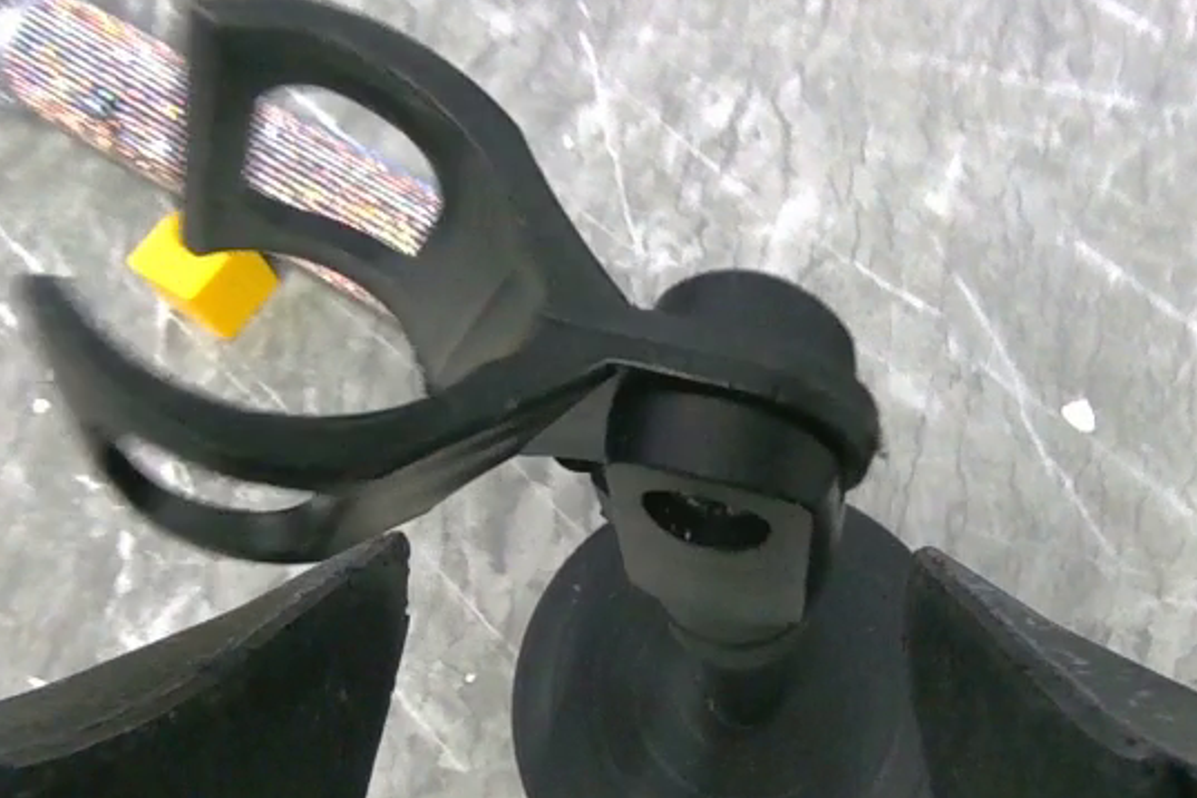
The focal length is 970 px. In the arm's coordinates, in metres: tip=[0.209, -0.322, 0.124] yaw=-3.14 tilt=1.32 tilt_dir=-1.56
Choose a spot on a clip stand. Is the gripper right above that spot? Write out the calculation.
Clip stand: pixel (712, 709)
Spot straight below the gripper: (653, 562)
Offset right in the image ~ 0.008 m
Offset up in the image ~ -0.006 m
Image right, in the arm's axes = (cos(yaw), sin(yaw)) = (cos(-3.14), sin(-3.14)) = (-1.000, -0.002)
Image up, in the arm's axes = (-sin(yaw), cos(yaw)) = (0.002, -1.000)
Move = offset right * image right + offset up * image up = 0.008 * (-1.000, -0.002) + (-0.006) * (0.002, -1.000) = (-0.008, 0.006) m
New position = tip + move = (0.209, -0.322) + (-0.008, 0.006) = (0.201, -0.316) m
Length of the move = sqrt((-0.008)**2 + 0.006**2) = 0.010 m
Lined up (within 0.02 m)? 0.010 < 0.02, so yes
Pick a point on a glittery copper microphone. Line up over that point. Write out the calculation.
Glittery copper microphone: pixel (36, 52)
Spot straight below the gripper: (653, 562)
Offset right in the image ~ -0.195 m
Offset up in the image ~ 0.178 m
Image right, in the arm's axes = (cos(yaw), sin(yaw)) = (cos(-3.14), sin(-3.14)) = (-1.000, -0.002)
Image up, in the arm's axes = (-sin(yaw), cos(yaw)) = (0.002, -1.000)
Move = offset right * image right + offset up * image up = -0.195 * (-1.000, -0.002) + 0.178 * (0.002, -1.000) = (0.195, -0.178) m
New position = tip + move = (0.209, -0.322) + (0.195, -0.178) = (0.404, -0.500) m
Length of the move = sqrt(0.195**2 + (-0.178)**2) = 0.264 m
Lined up before the move (within 0.02 m)? 0.264 >= 0.02, so no
